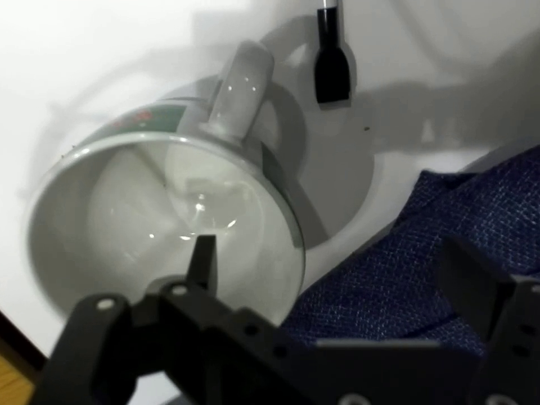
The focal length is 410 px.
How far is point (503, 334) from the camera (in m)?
0.090
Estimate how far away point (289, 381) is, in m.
0.074
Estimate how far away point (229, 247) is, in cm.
22.8
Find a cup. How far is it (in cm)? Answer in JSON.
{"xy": [162, 181], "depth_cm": 22.0}
